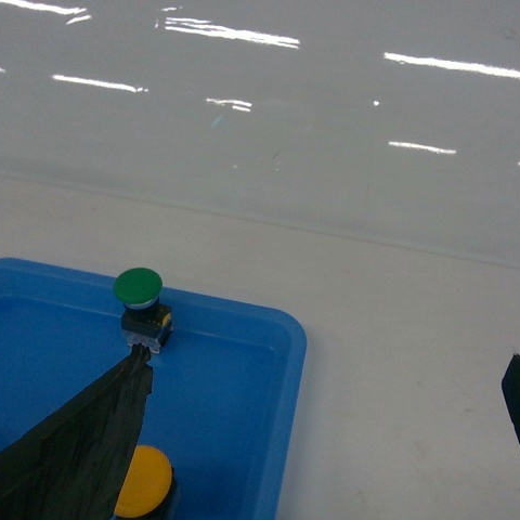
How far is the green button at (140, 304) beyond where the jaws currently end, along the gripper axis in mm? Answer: 197
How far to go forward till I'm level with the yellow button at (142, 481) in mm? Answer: 71
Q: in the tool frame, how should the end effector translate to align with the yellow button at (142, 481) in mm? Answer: left 91 and down 151
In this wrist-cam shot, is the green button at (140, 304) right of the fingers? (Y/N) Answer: N
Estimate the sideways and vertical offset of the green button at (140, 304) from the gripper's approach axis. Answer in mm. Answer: left 126 and down 120
